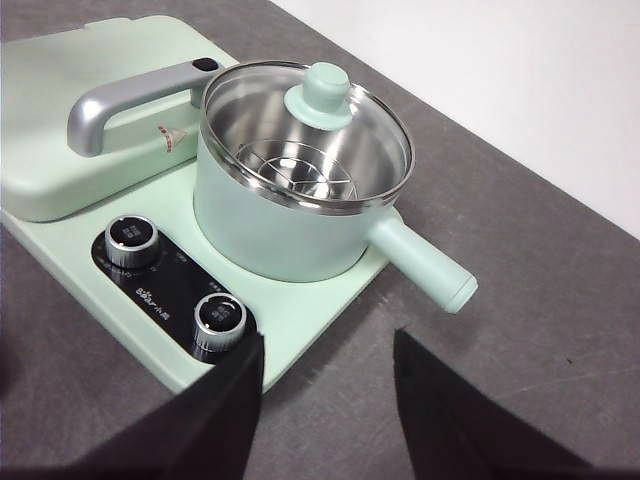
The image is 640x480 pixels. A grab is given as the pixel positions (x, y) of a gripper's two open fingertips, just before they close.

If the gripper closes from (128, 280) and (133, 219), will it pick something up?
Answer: Yes

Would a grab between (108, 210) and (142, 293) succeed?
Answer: Yes

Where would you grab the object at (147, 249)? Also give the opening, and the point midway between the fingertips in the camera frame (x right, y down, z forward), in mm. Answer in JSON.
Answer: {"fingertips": [[113, 208], [149, 293]], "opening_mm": 79, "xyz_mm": [-137, 7, 315]}

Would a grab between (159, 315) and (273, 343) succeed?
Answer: Yes

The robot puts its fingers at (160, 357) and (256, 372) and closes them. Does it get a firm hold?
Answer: No

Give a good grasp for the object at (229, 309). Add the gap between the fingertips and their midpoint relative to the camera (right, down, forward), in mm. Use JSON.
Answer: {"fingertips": [[175, 318], [259, 334]], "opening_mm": 55, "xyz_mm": [-72, 58, 298]}

